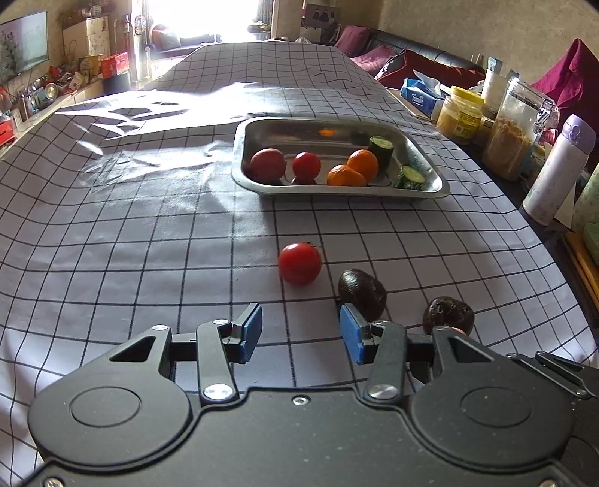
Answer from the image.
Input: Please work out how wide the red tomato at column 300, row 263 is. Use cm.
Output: 3.3 cm
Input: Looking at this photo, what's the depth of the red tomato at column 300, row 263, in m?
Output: 0.205 m
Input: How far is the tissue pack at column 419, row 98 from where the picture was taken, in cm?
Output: 56.2 cm
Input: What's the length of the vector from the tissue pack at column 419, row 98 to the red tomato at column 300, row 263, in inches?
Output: 22.9 in
